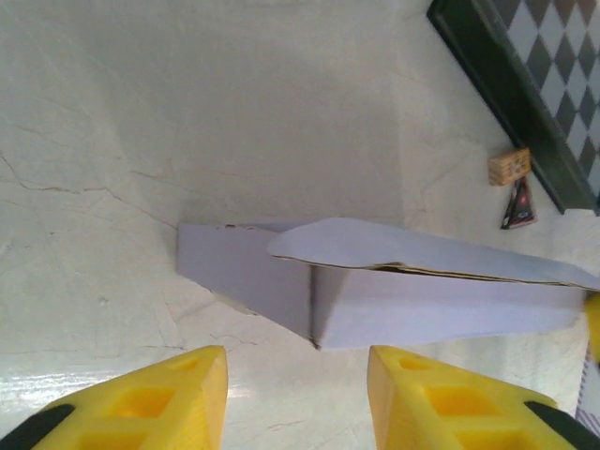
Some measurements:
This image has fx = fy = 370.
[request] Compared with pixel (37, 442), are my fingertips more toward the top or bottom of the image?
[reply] top
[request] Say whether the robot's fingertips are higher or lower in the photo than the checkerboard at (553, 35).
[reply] lower
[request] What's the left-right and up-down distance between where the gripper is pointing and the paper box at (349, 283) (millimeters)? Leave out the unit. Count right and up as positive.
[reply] +14, +13
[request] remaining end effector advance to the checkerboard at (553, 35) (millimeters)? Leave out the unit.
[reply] 339
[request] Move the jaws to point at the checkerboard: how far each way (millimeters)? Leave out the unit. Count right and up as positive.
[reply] +257, +84
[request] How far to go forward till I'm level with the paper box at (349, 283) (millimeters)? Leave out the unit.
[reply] 17
